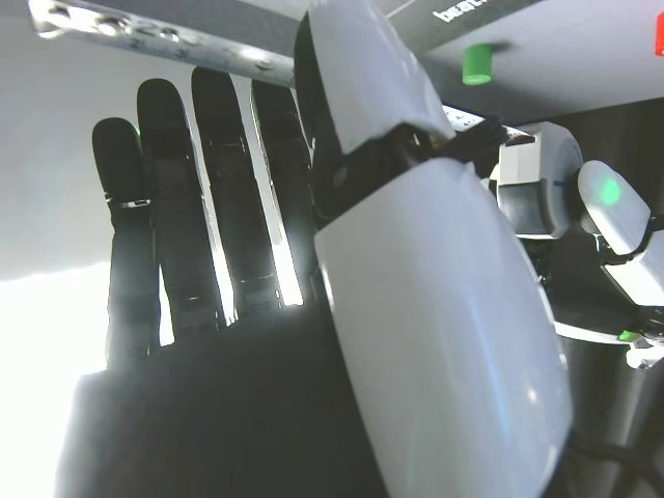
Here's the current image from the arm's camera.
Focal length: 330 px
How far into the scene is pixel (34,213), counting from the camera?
23.4 centimeters
